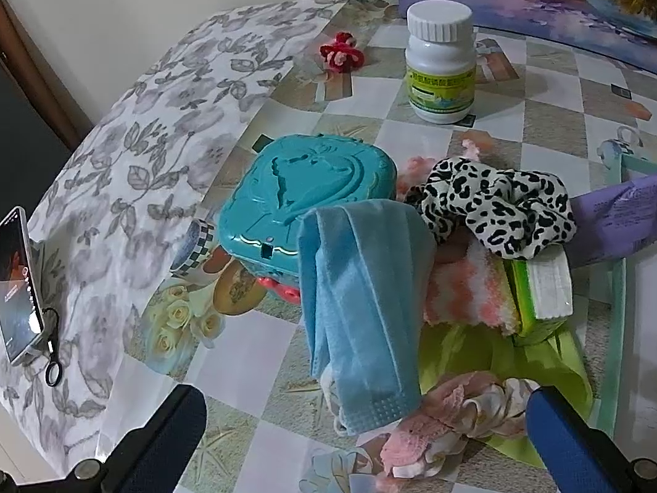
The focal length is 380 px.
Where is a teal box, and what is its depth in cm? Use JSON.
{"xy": [297, 190], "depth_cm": 17.9}
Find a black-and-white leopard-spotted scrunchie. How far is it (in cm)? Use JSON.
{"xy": [495, 211], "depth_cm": 15.9}
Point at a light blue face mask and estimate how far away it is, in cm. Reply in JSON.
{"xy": [358, 313], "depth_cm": 14.2}
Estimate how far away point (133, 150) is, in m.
0.37
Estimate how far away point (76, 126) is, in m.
1.07
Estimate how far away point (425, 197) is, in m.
0.18
